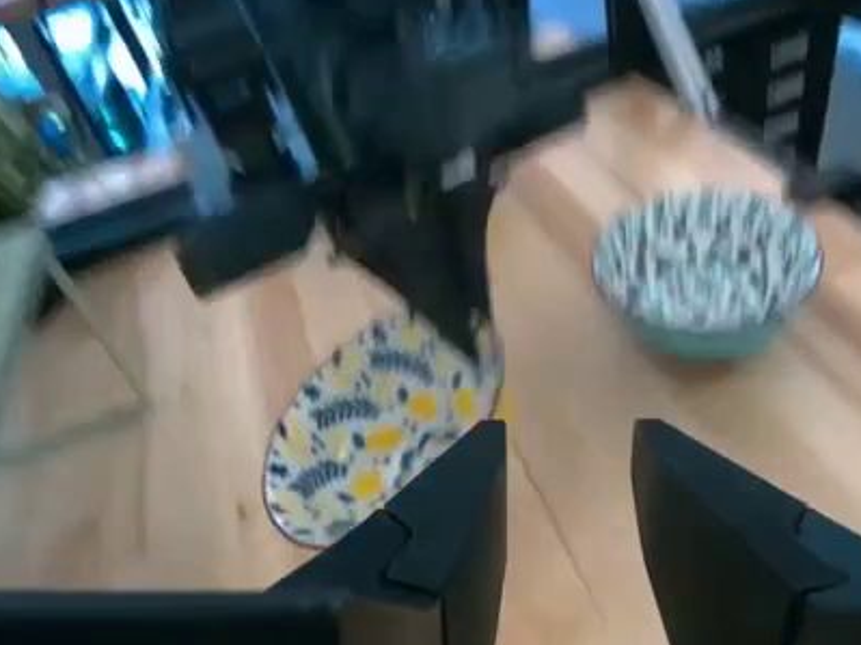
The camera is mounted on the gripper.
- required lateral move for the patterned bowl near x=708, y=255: Right
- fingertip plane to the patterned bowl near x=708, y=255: 32.3 cm
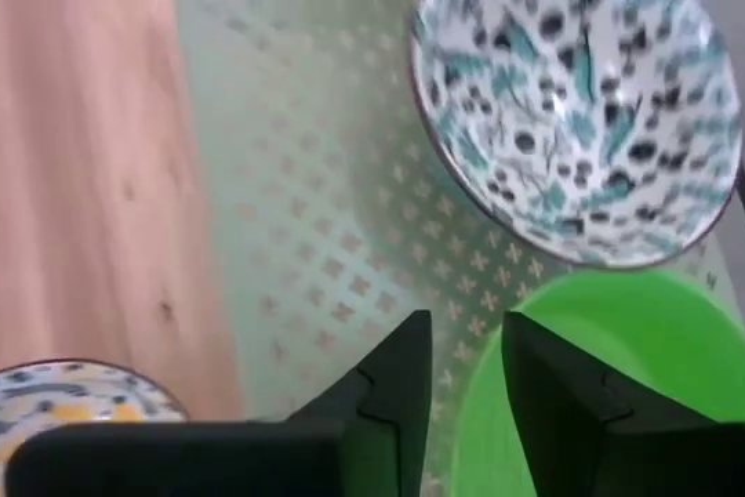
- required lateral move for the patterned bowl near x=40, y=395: Left
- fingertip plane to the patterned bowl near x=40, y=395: 7.8 cm
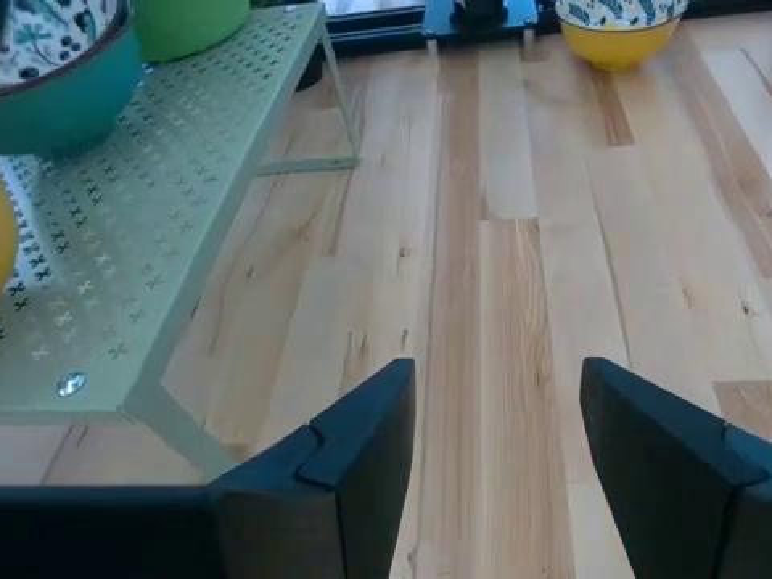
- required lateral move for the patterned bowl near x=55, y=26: Left
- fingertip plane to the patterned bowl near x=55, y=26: 21.0 cm
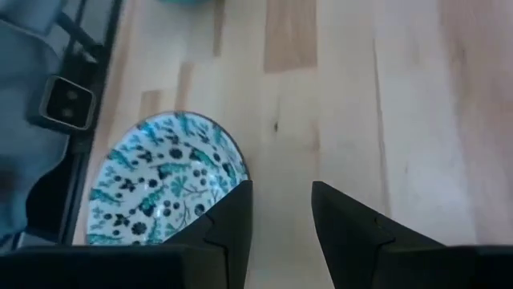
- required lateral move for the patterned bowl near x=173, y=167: Left
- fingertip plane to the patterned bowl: 9.2 cm
